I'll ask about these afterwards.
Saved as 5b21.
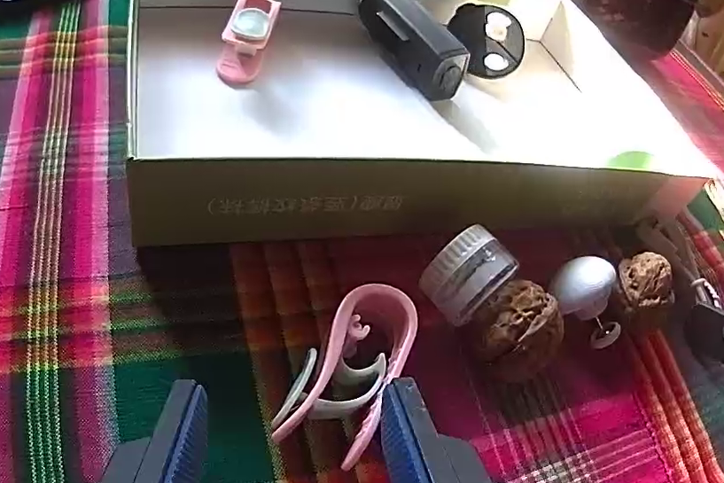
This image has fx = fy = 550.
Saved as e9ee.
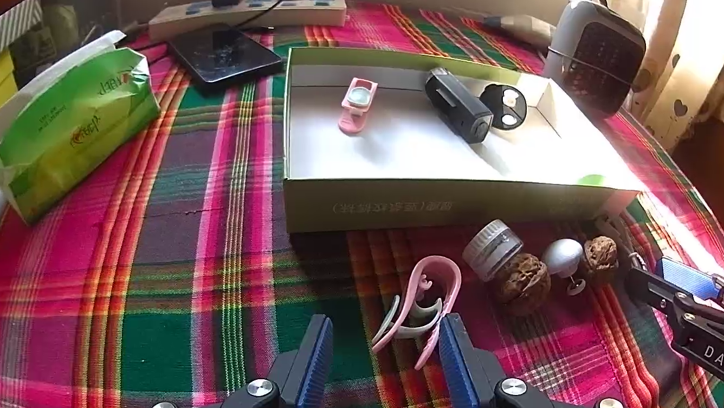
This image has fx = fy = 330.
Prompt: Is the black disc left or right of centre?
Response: right

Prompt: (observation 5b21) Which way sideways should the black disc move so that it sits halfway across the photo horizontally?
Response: left

